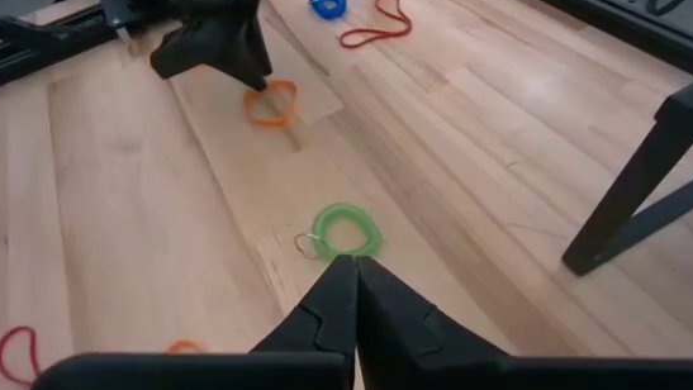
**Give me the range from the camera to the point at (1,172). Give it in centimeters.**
38.7

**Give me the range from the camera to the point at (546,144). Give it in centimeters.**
33.1

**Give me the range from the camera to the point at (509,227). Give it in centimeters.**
29.1

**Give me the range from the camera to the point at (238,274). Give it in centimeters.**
29.1

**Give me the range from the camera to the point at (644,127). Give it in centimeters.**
33.2

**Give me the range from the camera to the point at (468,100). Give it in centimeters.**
37.2

